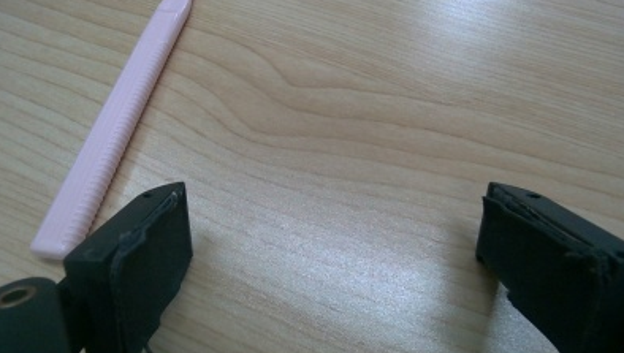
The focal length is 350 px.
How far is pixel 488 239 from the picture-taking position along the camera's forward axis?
0.280 ft

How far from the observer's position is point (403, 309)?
9.5cm

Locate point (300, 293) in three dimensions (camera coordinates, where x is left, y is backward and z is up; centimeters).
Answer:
(0.3, -9.6, -3.3)

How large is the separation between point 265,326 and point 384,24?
0.424 feet

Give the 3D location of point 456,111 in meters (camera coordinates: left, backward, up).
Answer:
(-0.053, -0.128, 0.024)

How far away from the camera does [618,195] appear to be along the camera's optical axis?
0.368 ft

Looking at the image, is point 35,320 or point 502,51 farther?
point 502,51

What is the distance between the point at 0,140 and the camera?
11.9 cm

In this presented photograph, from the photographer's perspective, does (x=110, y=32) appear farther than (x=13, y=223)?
Yes

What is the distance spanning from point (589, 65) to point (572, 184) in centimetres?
5.9

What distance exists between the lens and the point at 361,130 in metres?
0.123

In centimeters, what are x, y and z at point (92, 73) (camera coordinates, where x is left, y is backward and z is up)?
(8.8, -13.5, 4.1)

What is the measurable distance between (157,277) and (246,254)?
0.034 metres

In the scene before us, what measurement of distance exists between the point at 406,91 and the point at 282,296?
87 mm

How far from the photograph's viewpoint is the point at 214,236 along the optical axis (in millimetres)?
104

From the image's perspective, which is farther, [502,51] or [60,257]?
[502,51]

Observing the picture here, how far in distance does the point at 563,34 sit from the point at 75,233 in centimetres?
20.0

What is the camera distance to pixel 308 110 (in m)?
0.127

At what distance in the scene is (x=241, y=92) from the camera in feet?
0.429

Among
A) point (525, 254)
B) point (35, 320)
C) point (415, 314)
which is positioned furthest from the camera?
point (415, 314)

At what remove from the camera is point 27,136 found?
0.120 meters

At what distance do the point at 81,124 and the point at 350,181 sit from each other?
99 millimetres

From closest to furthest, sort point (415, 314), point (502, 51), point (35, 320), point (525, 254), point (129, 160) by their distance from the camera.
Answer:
1. point (35, 320)
2. point (525, 254)
3. point (415, 314)
4. point (129, 160)
5. point (502, 51)
